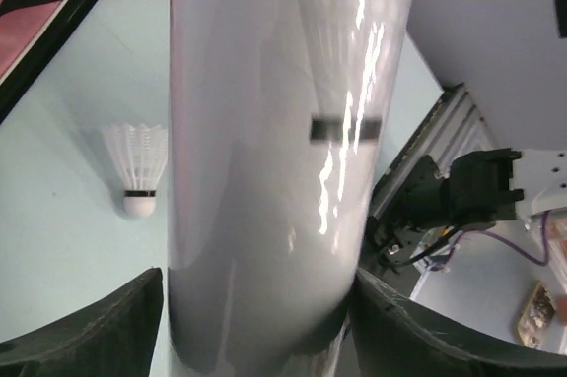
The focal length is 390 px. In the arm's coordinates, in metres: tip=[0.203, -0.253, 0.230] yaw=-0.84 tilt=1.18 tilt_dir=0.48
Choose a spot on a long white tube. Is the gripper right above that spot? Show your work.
Long white tube: pixel (283, 74)
Spot straight below the gripper: (254, 275)
Gap right in the picture ≈ -0.031 m (measured in the arm's xy plane; from this camera angle, the point appears right of the landing spot)
Gap up in the picture ≈ 0.037 m
Picture right, in the arm's axes = (cos(yaw), sin(yaw)) = (cos(-0.84), sin(-0.84)) = (0.667, -0.745)
Picture up, in the arm's axes = (-sin(yaw), cos(yaw)) = (0.745, 0.667)
Move = gap right × picture right + gap up × picture up = -0.031 × (0.667, -0.745) + 0.037 × (0.745, 0.667) = (0.007, 0.048) m
Target = tip + move = (0.203, -0.253) + (0.007, 0.048) = (0.210, -0.205) m
Distance to move = √(0.007² + 0.048²) = 0.049 m
Lined up (within 0.02 m)? 0.049 ≥ 0.02, so no
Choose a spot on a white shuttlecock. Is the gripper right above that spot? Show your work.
White shuttlecock: pixel (139, 148)
Spot straight below the gripper: (254, 275)
Gap right in the picture ≈ -0.004 m
Gap up in the picture ≈ 0.129 m
Picture right, in the arm's axes = (cos(yaw), sin(yaw)) = (cos(-0.84), sin(-0.84)) = (0.667, -0.745)
Picture up, in the arm's axes = (-sin(yaw), cos(yaw)) = (0.745, 0.667)
Move = gap right × picture right + gap up × picture up = -0.004 × (0.667, -0.745) + 0.129 × (0.745, 0.667) = (0.093, 0.089) m
Target = tip + move = (0.203, -0.253) + (0.093, 0.089) = (0.296, -0.164) m
Distance to move = √(0.093² + 0.089²) = 0.129 m
Lined up (within 0.02 m)? 0.129 ≥ 0.02, so no
